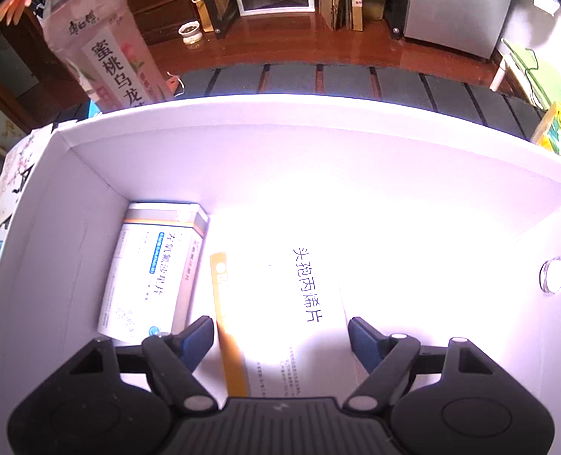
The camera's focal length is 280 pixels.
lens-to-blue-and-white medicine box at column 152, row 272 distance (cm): 17.0
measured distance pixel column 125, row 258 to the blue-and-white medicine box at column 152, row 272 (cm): 2.9
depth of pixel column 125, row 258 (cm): 17.8
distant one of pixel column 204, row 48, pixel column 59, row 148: pixel column 204, row 48
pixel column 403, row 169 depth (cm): 11.4
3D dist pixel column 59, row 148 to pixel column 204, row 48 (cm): 147.9
